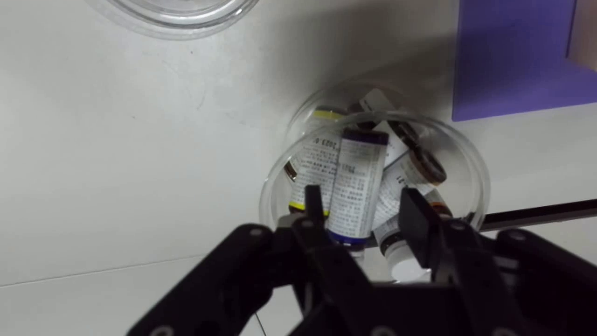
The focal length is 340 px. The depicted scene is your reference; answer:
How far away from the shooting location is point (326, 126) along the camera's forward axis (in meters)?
0.185

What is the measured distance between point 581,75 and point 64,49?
0.313 meters

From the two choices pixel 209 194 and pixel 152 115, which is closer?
pixel 152 115

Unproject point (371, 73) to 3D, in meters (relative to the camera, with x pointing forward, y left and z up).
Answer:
(0.212, -0.044, 0.060)

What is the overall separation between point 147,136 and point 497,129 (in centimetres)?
23.9

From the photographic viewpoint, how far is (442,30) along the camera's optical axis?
0.652 ft

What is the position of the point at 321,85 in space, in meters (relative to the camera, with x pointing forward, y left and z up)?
(0.216, -0.013, 0.053)

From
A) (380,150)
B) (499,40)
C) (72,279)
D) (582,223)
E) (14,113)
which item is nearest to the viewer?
(380,150)

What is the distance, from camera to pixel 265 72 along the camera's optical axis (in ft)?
0.694

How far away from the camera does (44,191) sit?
10.23 inches

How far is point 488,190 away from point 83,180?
0.303 m

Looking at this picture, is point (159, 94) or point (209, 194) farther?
point (209, 194)

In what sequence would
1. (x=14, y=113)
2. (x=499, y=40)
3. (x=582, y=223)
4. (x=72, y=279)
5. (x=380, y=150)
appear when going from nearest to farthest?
(x=380, y=150)
(x=499, y=40)
(x=14, y=113)
(x=582, y=223)
(x=72, y=279)

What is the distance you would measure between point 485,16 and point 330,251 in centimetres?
17.2

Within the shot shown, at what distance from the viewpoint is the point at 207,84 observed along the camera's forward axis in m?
0.216

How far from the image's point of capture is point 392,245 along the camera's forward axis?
7.70 inches

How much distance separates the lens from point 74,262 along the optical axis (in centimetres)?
30.2

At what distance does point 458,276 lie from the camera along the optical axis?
9.1cm

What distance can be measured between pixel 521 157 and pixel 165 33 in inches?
9.89

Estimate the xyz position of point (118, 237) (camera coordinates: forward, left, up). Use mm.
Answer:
(287, 153, -57)

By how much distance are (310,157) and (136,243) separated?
0.190 meters

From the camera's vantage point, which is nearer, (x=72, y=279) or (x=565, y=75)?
(x=565, y=75)

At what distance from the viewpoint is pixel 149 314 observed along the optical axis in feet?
0.270
